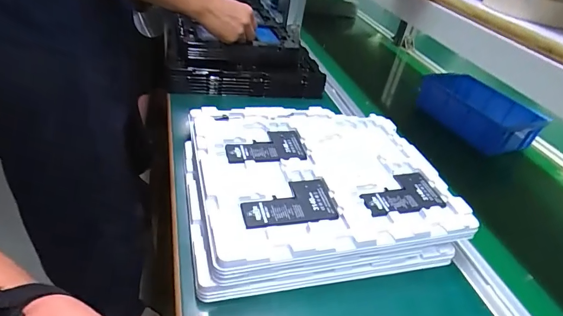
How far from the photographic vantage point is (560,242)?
0.553 meters

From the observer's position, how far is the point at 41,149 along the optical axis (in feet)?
2.092

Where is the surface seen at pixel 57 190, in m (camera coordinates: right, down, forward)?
(-0.432, 0.063, 0.704)

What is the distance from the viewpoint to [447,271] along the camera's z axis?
386 millimetres

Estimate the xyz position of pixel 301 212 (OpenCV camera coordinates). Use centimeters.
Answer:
(2.1, 5.4, 36.2)

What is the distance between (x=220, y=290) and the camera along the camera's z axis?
32.1 cm

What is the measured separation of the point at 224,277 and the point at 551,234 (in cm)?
53.6

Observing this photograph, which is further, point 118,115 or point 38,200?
point 38,200

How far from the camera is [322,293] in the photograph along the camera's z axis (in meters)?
0.359

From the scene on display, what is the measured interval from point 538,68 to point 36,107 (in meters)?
0.828

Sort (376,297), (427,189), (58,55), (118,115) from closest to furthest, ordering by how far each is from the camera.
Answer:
1. (376,297)
2. (427,189)
3. (58,55)
4. (118,115)

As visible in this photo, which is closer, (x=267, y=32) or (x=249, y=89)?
(x=249, y=89)

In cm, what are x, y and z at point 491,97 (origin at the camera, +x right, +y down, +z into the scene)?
(39.4, -11.4, 66.7)

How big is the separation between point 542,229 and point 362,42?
3.293 ft

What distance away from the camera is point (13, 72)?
1.668ft

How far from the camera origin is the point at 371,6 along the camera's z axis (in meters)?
1.054

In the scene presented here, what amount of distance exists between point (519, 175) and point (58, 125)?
0.766 metres

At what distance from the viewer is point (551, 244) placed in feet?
1.845

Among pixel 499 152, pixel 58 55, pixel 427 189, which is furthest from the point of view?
pixel 499 152

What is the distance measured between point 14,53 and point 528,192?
787 mm

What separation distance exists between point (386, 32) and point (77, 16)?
0.868 m

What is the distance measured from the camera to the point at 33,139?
2.032ft
